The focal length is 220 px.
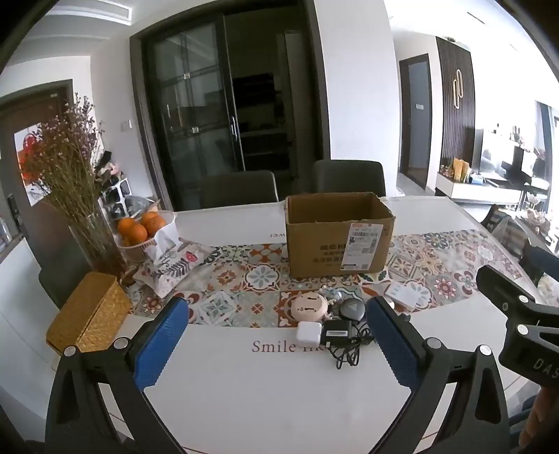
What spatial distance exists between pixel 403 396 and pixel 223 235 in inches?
26.95

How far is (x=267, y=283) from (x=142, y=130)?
184.3cm

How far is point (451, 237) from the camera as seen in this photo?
1.848 feet

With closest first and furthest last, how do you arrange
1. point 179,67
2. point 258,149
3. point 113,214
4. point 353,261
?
1. point 353,261
2. point 179,67
3. point 113,214
4. point 258,149

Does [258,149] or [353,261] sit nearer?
[353,261]

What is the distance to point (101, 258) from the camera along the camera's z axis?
48.0cm

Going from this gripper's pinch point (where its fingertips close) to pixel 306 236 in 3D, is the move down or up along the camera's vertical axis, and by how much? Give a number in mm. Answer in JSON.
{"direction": "up", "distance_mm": 36}

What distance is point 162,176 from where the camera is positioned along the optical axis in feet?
5.843

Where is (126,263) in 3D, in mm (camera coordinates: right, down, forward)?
(-517, 90, 606)

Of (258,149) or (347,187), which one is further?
(258,149)

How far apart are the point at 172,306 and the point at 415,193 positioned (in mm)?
3369

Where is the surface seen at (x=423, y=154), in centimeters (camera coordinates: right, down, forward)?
(261.0, -147.5, 298.1)

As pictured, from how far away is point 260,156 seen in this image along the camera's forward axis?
2.802 m

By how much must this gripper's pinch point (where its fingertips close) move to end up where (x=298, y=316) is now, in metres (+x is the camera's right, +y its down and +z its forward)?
(0.041, 0.117, 0.263)

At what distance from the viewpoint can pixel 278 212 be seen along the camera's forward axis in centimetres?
81.7

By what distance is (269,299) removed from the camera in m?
0.471

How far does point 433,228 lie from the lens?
621 millimetres

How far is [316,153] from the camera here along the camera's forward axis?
1748 millimetres

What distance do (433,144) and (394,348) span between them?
330.9 centimetres

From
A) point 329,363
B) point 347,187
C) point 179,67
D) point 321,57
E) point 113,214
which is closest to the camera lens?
point 329,363

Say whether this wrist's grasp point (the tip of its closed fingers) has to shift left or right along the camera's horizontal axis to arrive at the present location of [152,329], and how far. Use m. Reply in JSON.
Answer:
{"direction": "left", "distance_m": 0.053}

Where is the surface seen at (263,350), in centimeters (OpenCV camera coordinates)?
(-2.5, 21.2, 36.3)

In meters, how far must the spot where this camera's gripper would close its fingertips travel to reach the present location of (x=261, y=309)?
0.341

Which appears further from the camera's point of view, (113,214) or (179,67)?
(113,214)

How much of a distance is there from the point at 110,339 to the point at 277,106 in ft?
9.137

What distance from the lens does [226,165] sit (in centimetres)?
177.3

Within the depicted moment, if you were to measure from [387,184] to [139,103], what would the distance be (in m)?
2.306
